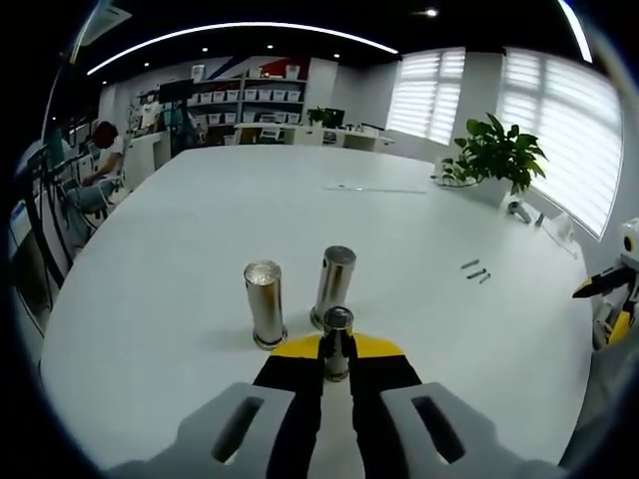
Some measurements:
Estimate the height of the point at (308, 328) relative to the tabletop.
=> 0 inches
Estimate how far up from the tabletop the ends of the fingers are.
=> 1 inch
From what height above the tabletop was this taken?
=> 5 inches
